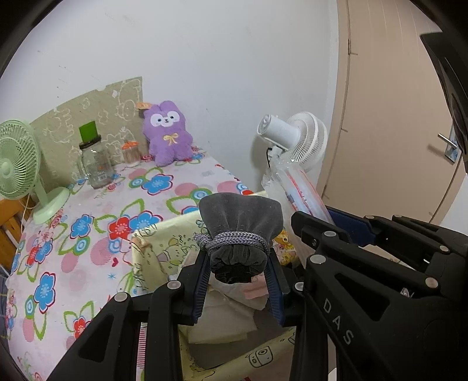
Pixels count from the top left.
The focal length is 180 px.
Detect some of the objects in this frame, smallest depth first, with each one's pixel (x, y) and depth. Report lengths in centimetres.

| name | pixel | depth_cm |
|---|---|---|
| clear plastic bag | [285, 182] | 15.2 |
| glass mason jar mug | [94, 164] | 36.2 |
| purple plush toy | [164, 124] | 45.6 |
| white electric fan | [303, 137] | 62.3 |

